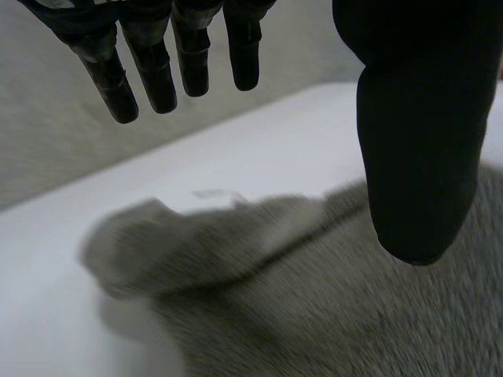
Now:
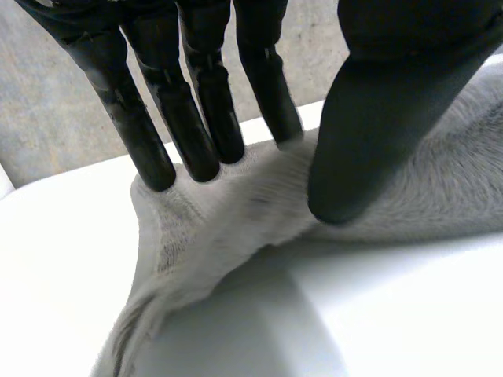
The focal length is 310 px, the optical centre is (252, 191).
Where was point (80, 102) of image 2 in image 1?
out of view
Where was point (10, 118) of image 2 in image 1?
out of view
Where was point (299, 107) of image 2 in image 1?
[139, 158]
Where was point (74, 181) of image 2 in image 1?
out of view
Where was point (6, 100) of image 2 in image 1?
out of view
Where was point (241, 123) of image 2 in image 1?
[64, 188]
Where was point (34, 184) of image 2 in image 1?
out of view
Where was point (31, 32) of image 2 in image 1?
out of view
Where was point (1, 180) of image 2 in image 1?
out of view
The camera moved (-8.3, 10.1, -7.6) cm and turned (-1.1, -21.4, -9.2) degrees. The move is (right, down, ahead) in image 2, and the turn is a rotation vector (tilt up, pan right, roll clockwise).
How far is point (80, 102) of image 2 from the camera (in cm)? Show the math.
Same point in image 1: out of view, so can't triangulate
Depth ≈ 60.8 cm
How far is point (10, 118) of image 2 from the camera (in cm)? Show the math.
Same point in image 1: out of view, so can't triangulate
Depth ≈ 58.3 cm
